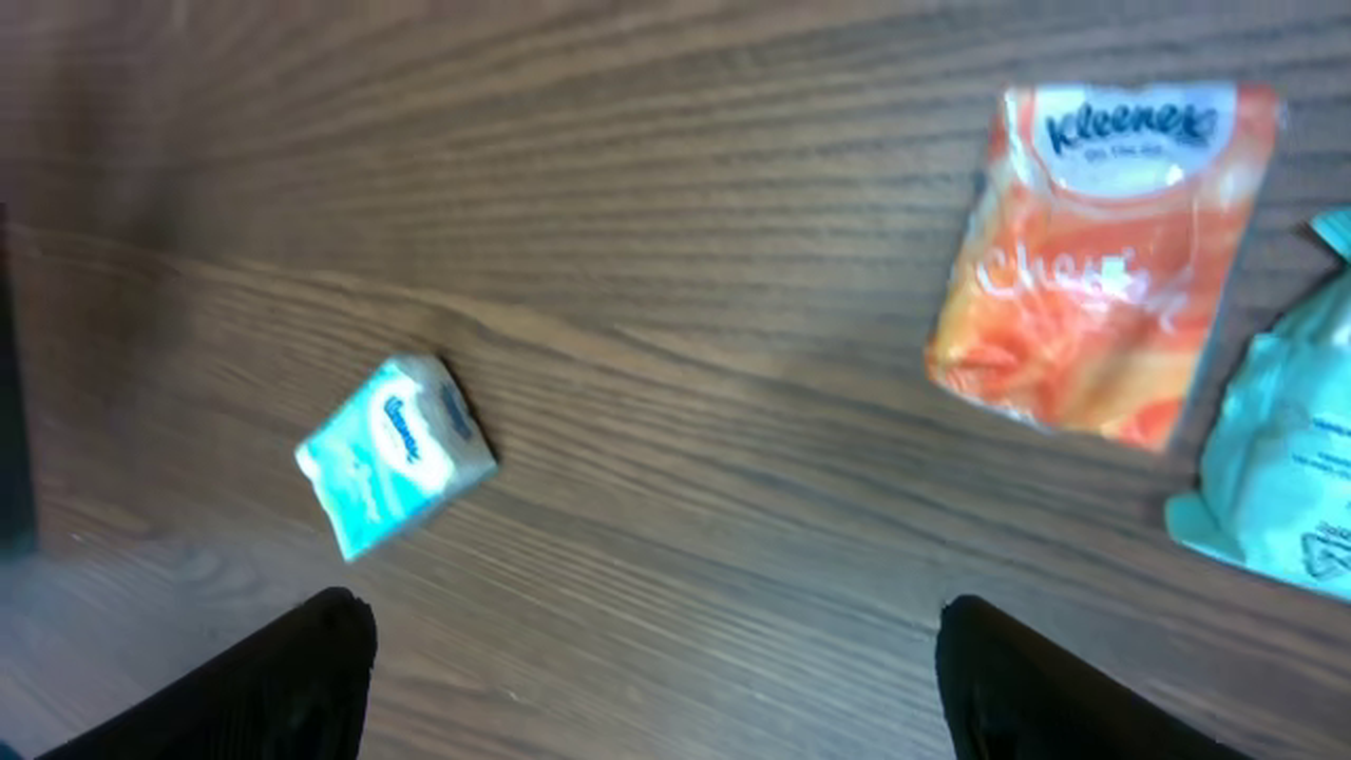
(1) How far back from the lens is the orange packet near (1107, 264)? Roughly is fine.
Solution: Approx. 14 centimetres.
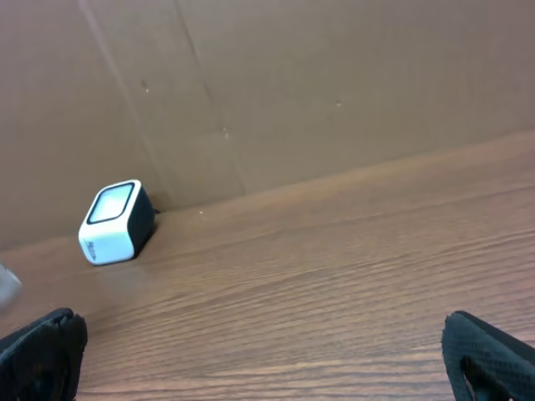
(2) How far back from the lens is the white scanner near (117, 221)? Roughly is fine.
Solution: Approx. 55 centimetres.
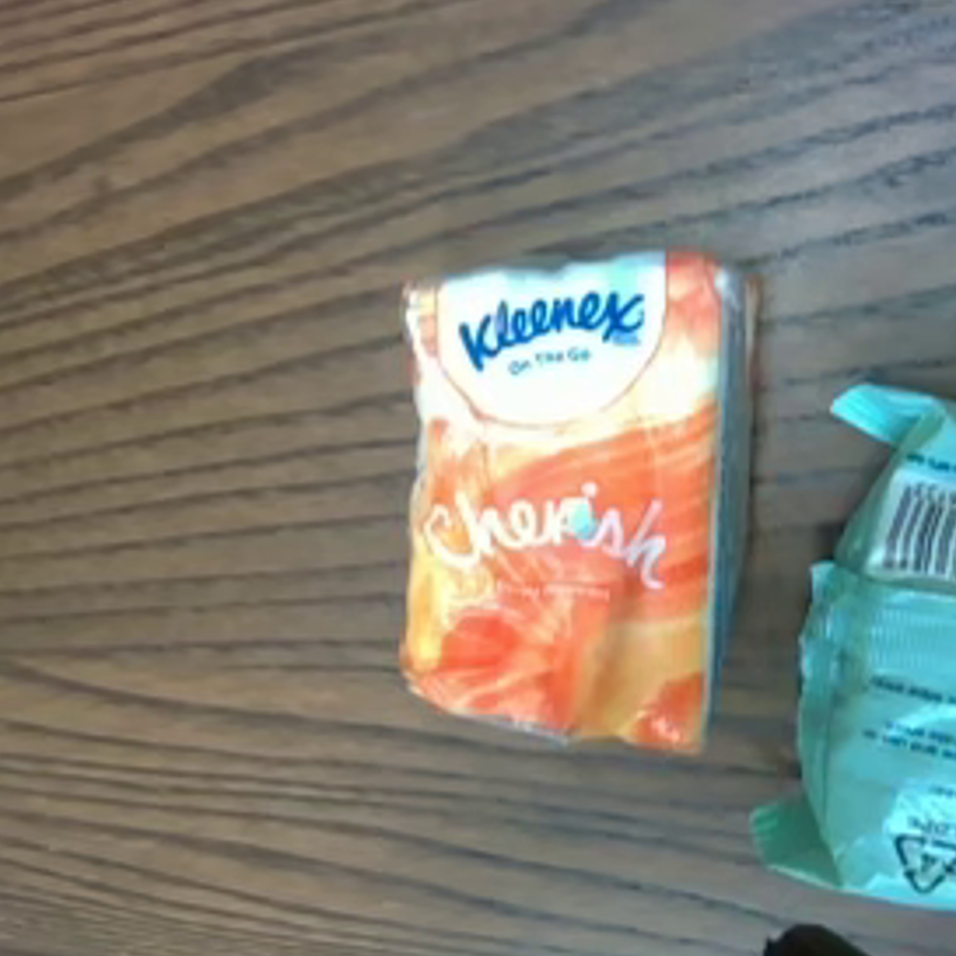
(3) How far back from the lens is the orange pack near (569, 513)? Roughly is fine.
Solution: Approx. 18 centimetres.
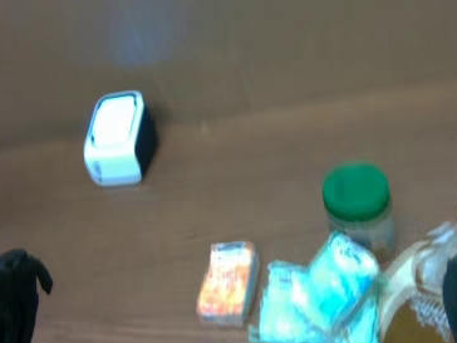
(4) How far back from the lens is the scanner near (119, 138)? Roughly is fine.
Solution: Approx. 62 centimetres.
